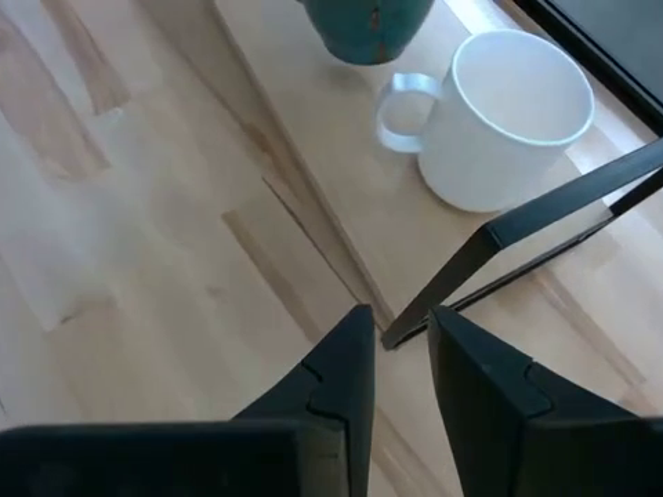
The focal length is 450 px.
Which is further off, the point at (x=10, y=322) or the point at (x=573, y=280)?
The point at (x=573, y=280) is farther.
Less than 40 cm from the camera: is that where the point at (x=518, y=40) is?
yep
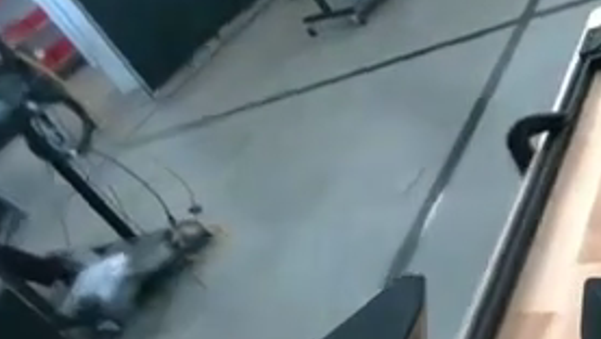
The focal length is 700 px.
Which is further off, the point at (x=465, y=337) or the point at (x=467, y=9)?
The point at (x=467, y=9) is farther.
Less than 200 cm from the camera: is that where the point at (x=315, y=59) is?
nope
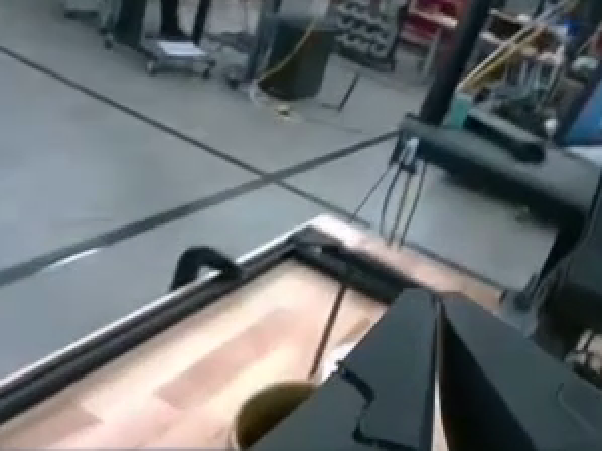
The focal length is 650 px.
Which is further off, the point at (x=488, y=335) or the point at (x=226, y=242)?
The point at (x=226, y=242) is farther.
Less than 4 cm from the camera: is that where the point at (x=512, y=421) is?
nope
